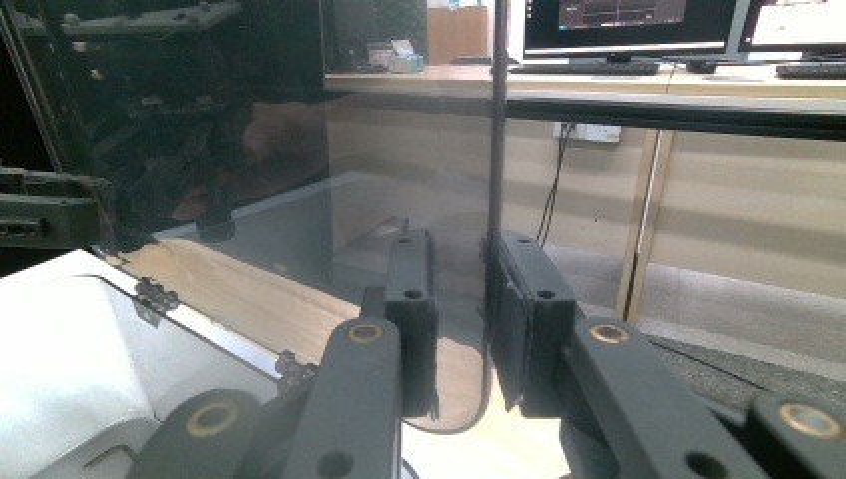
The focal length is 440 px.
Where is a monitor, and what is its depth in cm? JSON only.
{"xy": [611, 28], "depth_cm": 134.4}
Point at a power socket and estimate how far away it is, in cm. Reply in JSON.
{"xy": [603, 134], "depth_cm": 113.0}
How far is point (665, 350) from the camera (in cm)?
127.5
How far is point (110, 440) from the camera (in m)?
0.246
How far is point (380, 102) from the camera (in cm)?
9.8
